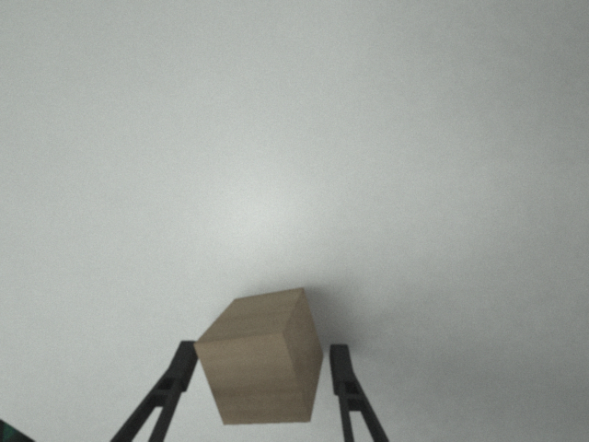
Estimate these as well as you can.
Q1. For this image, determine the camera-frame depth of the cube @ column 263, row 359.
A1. 3.7 inches

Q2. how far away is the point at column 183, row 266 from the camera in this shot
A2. 5.3 inches

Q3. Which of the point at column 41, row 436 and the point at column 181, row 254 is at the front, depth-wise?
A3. The point at column 181, row 254

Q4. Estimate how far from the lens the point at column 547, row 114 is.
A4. 3.5 inches

